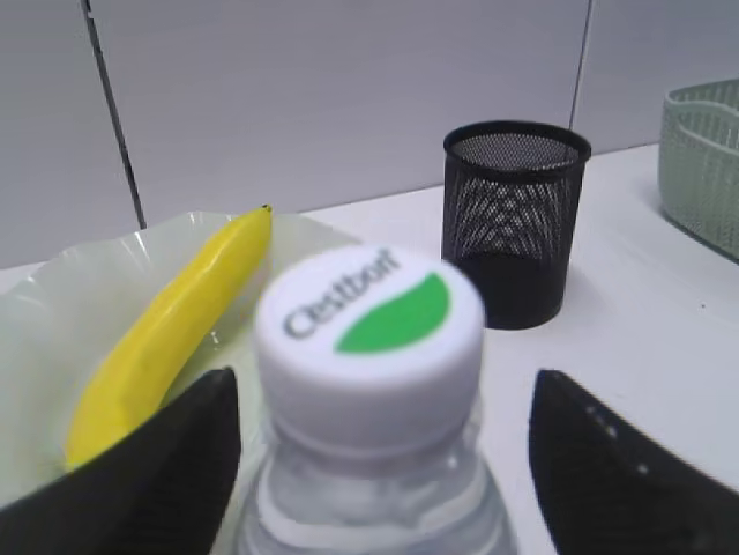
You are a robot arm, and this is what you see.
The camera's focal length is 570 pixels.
Determine whether the banana is narrower than 6 centimetres.

yes

From this vantage point, how far off is the bottle? [cm] No need to be exact.

7

